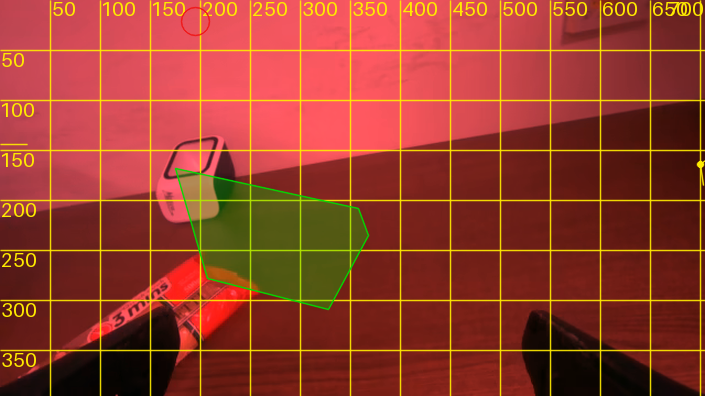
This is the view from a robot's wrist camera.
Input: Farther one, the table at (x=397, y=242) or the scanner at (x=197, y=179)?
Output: scanner
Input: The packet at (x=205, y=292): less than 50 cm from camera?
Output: Yes.
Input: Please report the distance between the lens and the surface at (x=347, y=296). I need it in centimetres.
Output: 33.9
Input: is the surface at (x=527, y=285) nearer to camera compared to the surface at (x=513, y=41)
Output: Yes.
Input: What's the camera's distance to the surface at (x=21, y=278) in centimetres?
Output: 47.5
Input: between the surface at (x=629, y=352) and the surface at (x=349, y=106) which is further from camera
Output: surface at (x=349, y=106)
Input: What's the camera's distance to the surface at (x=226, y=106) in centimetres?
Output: 59.1
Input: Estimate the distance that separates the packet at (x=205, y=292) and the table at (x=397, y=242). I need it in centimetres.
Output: 20.3
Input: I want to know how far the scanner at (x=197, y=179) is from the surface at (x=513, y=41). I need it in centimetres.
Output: 51.5
